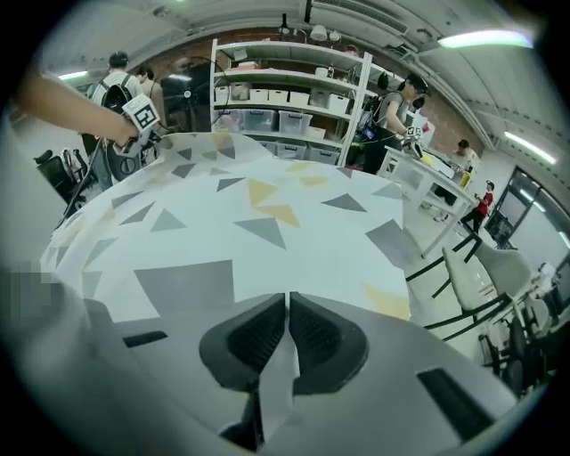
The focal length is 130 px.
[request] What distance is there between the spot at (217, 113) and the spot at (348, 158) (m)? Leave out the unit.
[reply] 1.84
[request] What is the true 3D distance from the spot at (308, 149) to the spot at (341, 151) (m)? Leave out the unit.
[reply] 0.50
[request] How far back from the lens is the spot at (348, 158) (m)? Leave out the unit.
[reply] 1.42
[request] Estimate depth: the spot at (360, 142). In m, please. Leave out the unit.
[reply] 1.22
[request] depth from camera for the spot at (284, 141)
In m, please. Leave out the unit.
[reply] 1.79
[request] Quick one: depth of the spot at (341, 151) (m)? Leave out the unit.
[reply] 1.76
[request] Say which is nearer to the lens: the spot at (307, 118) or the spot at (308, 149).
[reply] spot at (307, 118)
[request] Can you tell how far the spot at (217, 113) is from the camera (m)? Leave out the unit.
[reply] 1.40
